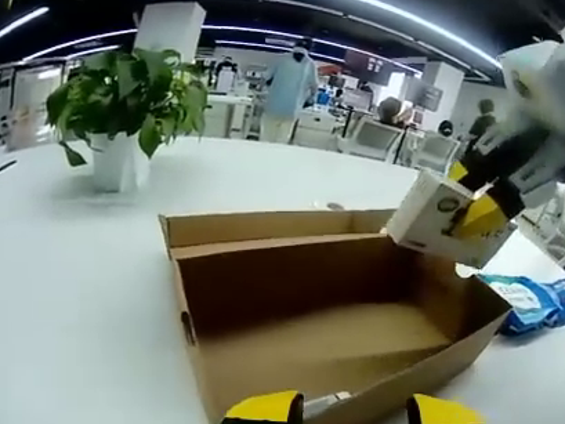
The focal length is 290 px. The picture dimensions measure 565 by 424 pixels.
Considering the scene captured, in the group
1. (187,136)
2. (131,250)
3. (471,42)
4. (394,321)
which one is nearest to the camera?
(394,321)

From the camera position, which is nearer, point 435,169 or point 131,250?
point 131,250

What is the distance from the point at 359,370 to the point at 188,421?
0.544ft

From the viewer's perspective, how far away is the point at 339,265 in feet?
1.00

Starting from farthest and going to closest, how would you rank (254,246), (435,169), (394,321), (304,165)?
(435,169)
(304,165)
(394,321)
(254,246)

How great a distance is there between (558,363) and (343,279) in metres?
0.36

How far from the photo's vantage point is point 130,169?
0.55 meters

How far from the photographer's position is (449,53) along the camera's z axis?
391.5cm

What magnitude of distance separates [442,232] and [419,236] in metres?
0.02

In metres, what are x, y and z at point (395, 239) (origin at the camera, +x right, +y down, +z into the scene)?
(0.093, 0.022, 0.226)

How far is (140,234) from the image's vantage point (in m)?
0.42

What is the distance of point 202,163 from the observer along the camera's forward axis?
764 mm

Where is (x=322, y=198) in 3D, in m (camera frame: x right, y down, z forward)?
(0.089, -0.031, 0.649)

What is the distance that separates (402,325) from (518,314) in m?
0.19

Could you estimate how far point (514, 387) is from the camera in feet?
0.69

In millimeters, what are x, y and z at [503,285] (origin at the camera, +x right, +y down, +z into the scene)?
(343, 107, 349)

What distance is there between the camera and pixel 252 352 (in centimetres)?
25.1

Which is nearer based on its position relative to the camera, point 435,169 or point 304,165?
point 304,165

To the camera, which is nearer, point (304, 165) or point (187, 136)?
point (304, 165)

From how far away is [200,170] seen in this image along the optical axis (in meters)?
0.72

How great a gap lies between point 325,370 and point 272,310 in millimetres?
85

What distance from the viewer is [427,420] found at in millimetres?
65

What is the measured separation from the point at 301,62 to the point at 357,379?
8.812 ft
